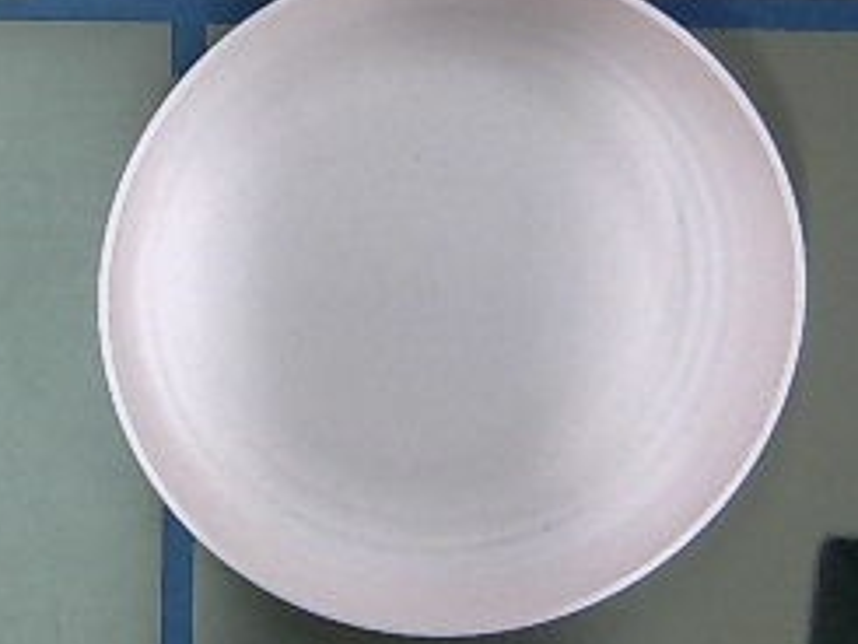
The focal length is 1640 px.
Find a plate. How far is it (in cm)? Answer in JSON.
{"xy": [453, 267], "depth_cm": 48.1}
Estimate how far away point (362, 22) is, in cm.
45.7
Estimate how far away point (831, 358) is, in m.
0.489
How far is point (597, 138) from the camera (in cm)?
47.2
